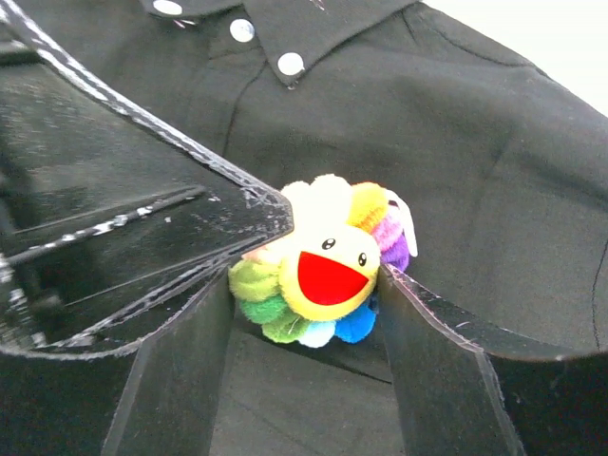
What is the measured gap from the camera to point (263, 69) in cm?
18.8

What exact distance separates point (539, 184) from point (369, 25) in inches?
4.30

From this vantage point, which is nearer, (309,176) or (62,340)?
(62,340)

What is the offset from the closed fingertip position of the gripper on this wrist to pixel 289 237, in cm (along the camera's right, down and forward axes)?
(-0.5, -1.5, -2.3)

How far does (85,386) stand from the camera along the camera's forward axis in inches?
1.93

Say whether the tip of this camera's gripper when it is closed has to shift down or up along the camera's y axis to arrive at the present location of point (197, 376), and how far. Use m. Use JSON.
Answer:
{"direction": "down", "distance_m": 0.021}

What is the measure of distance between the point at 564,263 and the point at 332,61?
140 mm

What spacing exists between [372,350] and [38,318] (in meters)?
0.120

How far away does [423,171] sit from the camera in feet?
0.557

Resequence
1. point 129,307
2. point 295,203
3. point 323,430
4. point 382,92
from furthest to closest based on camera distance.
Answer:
1. point 382,92
2. point 323,430
3. point 295,203
4. point 129,307

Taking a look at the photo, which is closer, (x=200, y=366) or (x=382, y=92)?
(x=200, y=366)

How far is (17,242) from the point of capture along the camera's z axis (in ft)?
0.268

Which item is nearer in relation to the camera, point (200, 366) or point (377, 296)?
point (200, 366)

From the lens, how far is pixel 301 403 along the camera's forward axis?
15.7 centimetres

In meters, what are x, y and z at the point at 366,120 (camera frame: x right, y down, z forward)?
(0.027, -0.052, 0.175)

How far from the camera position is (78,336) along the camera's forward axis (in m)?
0.088

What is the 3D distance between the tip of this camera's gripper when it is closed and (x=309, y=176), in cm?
5.0

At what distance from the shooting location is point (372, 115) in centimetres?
17.5

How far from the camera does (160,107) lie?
0.188m

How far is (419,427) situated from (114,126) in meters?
0.105

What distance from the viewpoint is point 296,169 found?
0.578 ft

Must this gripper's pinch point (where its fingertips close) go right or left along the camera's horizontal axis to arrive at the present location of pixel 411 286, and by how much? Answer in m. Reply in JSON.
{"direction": "right", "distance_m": 0.033}

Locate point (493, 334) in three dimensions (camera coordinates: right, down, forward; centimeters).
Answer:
(3.9, 2.2, 7.8)

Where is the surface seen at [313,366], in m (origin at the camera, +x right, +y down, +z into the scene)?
(0.002, 0.058, 0.158)

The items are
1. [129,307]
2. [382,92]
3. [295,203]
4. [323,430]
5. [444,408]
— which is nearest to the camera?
[444,408]

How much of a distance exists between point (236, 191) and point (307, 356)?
0.084 metres

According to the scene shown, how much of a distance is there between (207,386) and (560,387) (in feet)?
0.290
